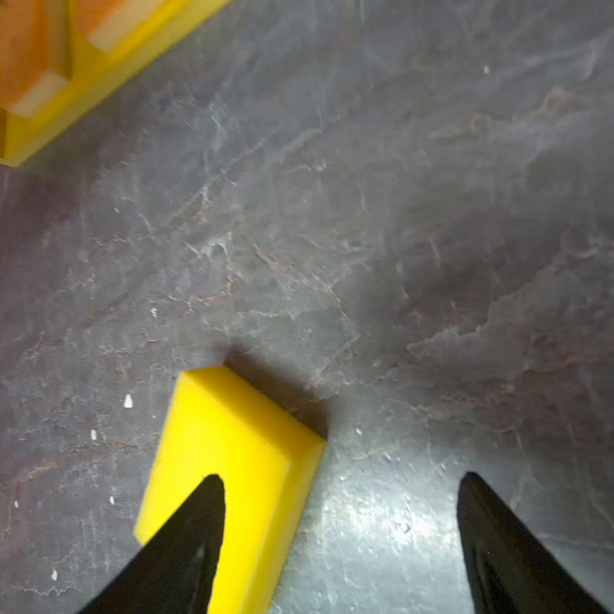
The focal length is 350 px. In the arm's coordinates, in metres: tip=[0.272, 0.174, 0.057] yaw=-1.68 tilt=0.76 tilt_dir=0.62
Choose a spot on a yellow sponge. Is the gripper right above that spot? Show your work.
Yellow sponge: at (231, 436)
Where the gripper would land: (395, 444)
Gap right in the picture ≈ -0.060 m
Gap up in the picture ≈ 0.002 m
Picture right, in the arm's axes = (cos(yaw), sin(yaw)) = (cos(-1.68), sin(-1.68)) = (-0.109, -0.994)
Picture up, in the arm's axes = (-sin(yaw), cos(yaw)) = (0.994, -0.109)
Move = gap right * picture right + gap up * picture up = -0.060 * (-0.109, -0.994) + 0.002 * (0.994, -0.109) = (0.009, 0.059) m
New position = tip + move = (0.272, 0.174) + (0.009, 0.059) = (0.281, 0.233) m
Distance to move = sqrt(0.009^2 + 0.059^2) = 0.060 m
Lined up (within 0.02 m)? 0.060 >= 0.02, so no
